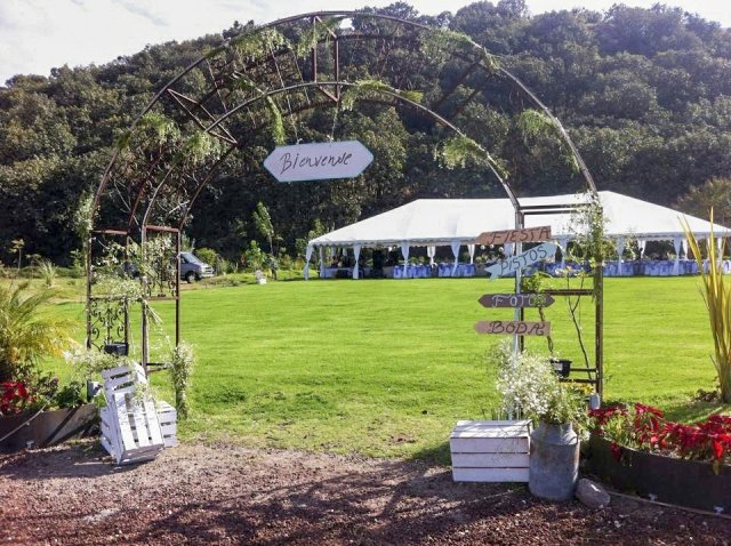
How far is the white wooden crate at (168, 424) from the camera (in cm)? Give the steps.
Edge pixels: (164, 401), (171, 447)
True size ~ 38.3 cm
Size in the image = sqrt((171 - 164)**2 + (447 - 401)**2) = 47 px
Focal length ~ 660 px
Depth = focal length * true size / size in the image = 660 * 38.3 / 47 = 537.8 cm
